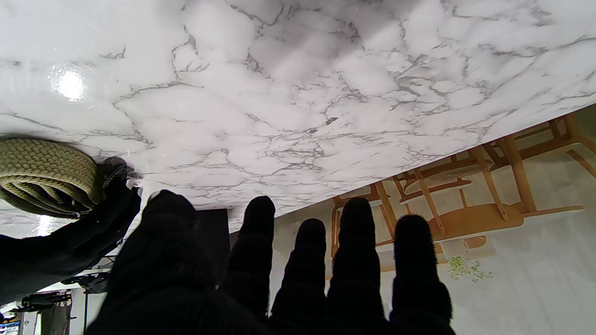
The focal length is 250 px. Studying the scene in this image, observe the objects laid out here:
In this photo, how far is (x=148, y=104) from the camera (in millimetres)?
195

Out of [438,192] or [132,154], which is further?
[438,192]

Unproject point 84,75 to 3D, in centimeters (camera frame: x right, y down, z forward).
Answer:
(-13.1, -6.5, 15.9)

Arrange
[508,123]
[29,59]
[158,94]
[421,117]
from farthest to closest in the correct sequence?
[508,123] > [421,117] > [158,94] > [29,59]

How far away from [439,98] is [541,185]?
0.441 metres

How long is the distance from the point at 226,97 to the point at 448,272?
575mm

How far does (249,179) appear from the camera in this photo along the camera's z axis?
0.388m

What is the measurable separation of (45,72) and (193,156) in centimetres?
14.5

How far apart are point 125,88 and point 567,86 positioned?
429 mm

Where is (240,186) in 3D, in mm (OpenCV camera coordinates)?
(-84, 14, 415)

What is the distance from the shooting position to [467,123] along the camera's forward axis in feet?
1.055

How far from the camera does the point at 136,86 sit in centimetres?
17.6

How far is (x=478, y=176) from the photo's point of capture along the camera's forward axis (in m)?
0.560

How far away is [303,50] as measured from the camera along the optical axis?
0.559 ft

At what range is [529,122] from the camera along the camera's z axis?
13.75 inches

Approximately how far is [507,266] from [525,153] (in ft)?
0.777

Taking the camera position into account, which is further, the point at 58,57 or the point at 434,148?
the point at 434,148

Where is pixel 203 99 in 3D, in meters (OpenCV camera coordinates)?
(-0.070, -0.062, 0.200)

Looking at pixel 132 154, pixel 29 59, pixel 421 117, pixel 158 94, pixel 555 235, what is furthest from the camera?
pixel 555 235

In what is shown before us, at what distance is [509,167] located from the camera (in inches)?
21.16

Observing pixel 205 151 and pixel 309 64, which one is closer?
pixel 309 64

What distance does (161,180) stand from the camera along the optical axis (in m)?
0.338

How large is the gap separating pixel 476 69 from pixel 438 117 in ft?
0.256
